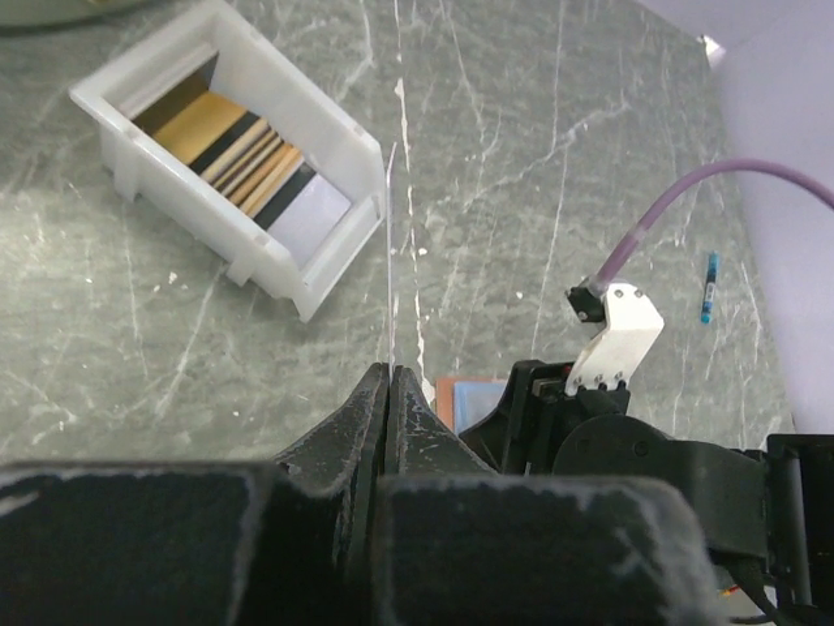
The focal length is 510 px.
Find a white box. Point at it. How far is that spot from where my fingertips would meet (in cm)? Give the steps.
Where the fingertips would meet: pixel (420, 381), depth ≈ 14.9 cm
White box: pixel (253, 74), depth ≈ 34.9 cm
Forward = object depth − fingertip depth = 34.9 − 14.9 = 20.0 cm
Right of the fingertips ≈ -11.3 cm
Down from the fingertips ≈ -18.5 cm
Distance = √(forward² + right² + down²) = √(20.0² + (-11.3)² + (-18.5)²) = 29.5 cm
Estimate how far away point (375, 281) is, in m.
0.42
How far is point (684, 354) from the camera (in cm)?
61.5
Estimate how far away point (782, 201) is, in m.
0.79
